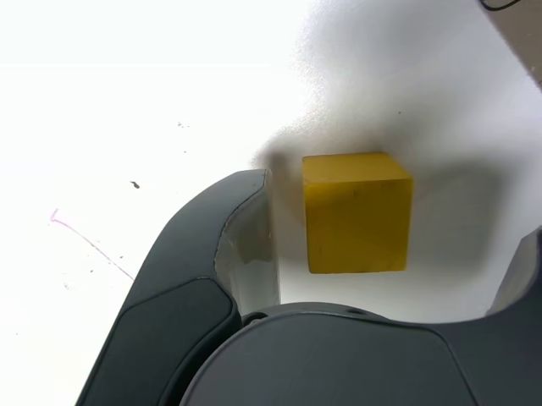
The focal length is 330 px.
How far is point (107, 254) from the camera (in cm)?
18.7
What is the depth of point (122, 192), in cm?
17.1
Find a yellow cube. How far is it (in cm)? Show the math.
Pixel: (356, 211)
Edge pixels: (305, 214), (410, 211)
Size in pixels = √((410 - 305)² + (214 - 211)²) = 105 px
Physical size ≈ 3.8 cm
Distance from the camera = focal length · physical size / size in pixels = 330 · 3.8 / 105 = 11.9 cm
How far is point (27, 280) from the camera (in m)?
0.199
